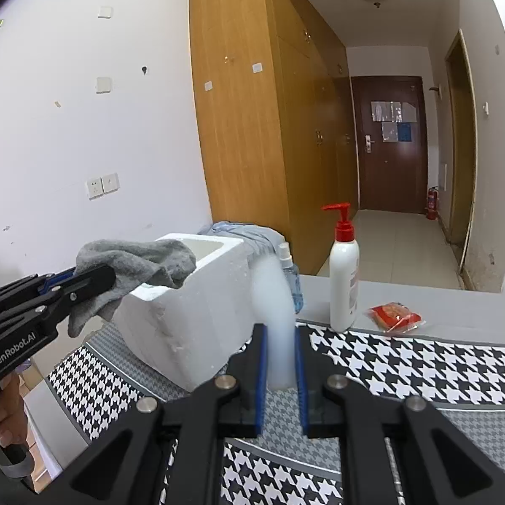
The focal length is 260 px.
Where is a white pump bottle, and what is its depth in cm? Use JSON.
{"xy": [343, 282], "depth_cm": 36.2}
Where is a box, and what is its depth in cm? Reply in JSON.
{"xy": [191, 311], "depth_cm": 29.2}
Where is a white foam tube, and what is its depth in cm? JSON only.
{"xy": [273, 307], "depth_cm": 12.5}
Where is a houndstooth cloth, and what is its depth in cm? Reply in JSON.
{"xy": [427, 370], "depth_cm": 29.6}
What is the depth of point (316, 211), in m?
1.944
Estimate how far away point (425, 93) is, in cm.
252.3
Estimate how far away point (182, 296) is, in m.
0.276
